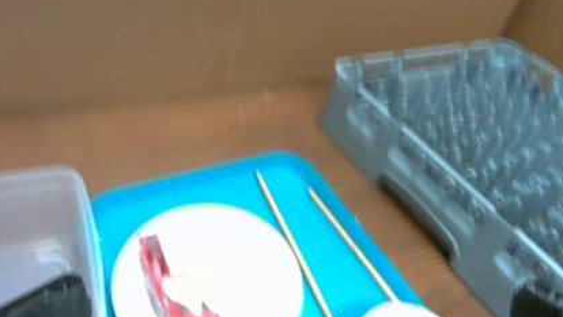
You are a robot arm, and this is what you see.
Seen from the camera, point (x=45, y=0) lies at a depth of 52 centimetres.
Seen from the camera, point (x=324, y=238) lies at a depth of 55 centimetres.
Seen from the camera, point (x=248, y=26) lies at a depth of 66 centimetres.
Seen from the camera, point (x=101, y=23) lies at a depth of 56 centimetres.
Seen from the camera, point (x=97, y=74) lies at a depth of 61 centimetres.
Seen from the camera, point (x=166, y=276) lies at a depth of 44 centimetres.
